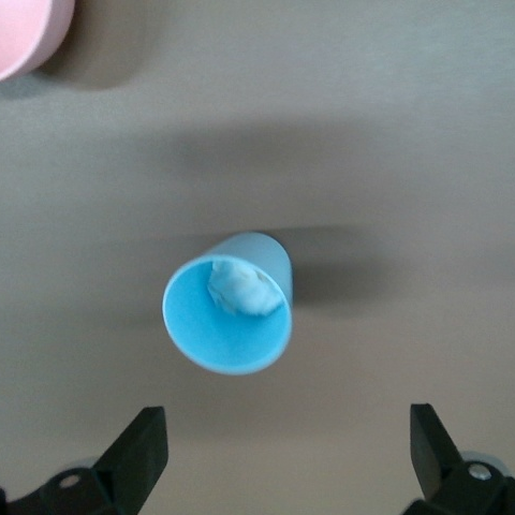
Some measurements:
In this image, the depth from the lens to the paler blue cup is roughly 28.0 centimeters.
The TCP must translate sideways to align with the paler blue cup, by 4.5 centimeters to the left.
